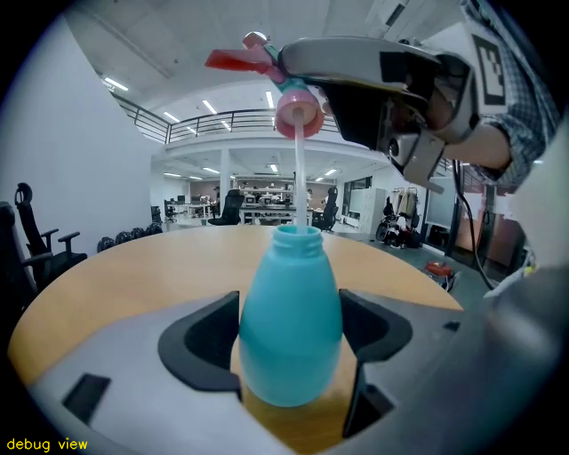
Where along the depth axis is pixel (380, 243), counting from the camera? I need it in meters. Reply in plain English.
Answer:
The distance from the camera to pixel (380, 243) is 3.01 m.
